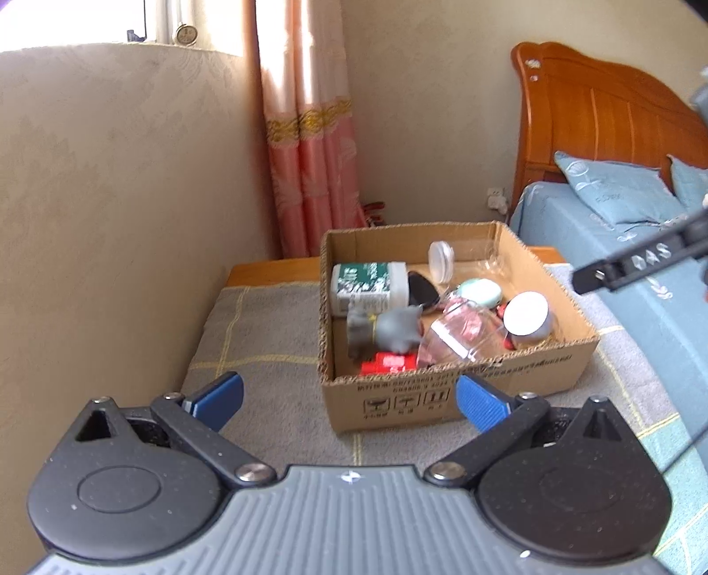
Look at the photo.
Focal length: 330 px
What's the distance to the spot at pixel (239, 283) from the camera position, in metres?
Close to 0.470 metres.
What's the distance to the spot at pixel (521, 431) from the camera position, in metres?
Close to 0.072 metres.
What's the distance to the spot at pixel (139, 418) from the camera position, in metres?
Close to 0.080 metres.
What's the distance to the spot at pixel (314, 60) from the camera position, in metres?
Close to 0.532 metres.
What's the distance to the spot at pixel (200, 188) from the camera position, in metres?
Close to 0.412 metres.
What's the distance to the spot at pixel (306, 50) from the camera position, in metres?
Close to 0.512 metres.
